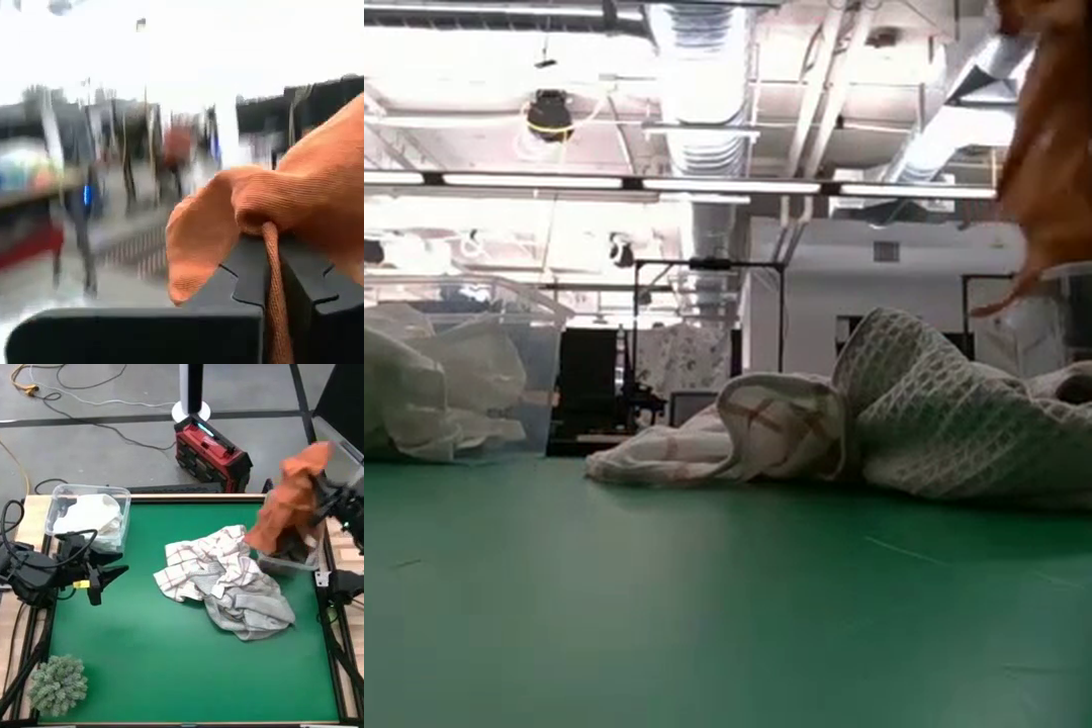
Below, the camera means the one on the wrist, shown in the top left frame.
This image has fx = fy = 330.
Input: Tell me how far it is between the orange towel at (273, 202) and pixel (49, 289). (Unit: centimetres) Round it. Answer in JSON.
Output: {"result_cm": 316}
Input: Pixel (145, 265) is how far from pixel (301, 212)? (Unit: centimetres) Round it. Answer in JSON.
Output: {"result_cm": 325}
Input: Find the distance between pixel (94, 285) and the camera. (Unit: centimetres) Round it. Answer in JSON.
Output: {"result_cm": 296}
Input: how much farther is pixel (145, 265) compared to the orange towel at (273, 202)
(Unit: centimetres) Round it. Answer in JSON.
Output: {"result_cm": 313}
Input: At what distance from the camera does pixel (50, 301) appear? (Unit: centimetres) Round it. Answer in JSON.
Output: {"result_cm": 272}
